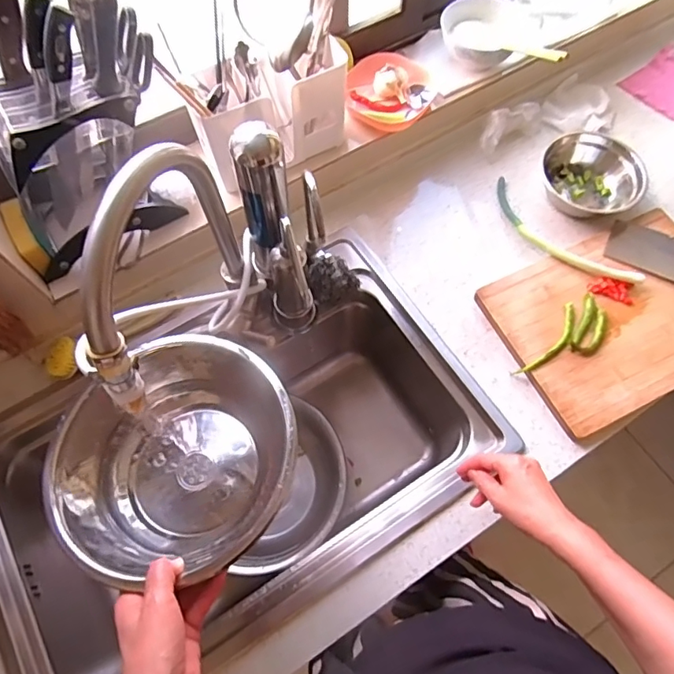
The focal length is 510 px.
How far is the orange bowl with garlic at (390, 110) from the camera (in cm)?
81.6
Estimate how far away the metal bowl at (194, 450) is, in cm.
51.0
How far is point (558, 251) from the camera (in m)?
0.790
